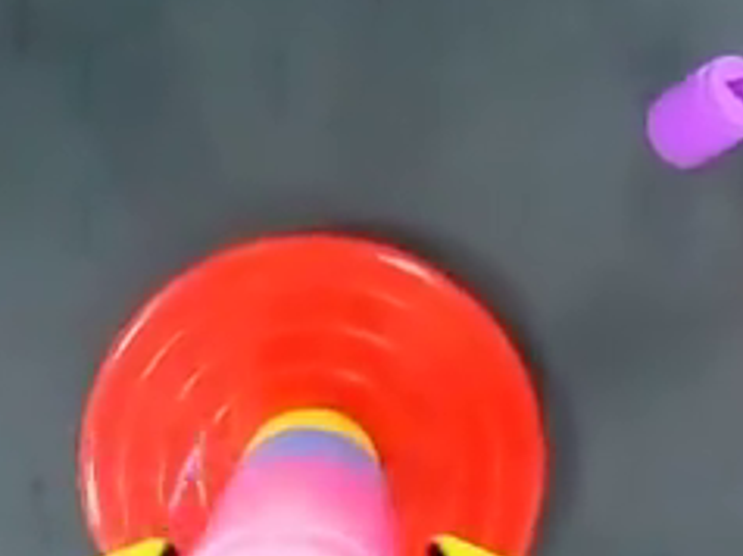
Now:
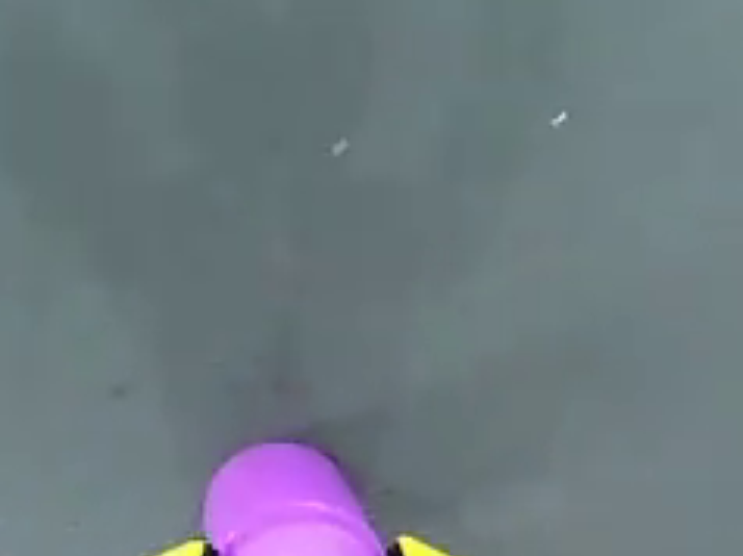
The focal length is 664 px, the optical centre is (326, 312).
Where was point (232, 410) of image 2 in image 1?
[656, 57]
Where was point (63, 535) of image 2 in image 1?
[580, 121]
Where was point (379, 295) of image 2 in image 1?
[706, 13]
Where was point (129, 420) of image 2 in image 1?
[609, 58]
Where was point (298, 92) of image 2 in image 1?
out of view
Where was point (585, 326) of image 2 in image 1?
out of view
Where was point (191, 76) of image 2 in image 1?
out of view
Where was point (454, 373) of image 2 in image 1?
out of view
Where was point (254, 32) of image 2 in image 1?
out of view
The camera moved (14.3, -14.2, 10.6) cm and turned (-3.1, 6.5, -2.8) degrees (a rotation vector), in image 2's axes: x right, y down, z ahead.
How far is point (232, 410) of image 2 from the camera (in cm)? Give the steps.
Match in image 1: (656, 57)
Lens distortion: too large to triangulate
Estimated depth ≈ 15.2 cm
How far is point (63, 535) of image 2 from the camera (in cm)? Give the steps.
Match in image 1: (580, 121)
Lens distortion: too large to triangulate
Estimated depth ≈ 14.7 cm
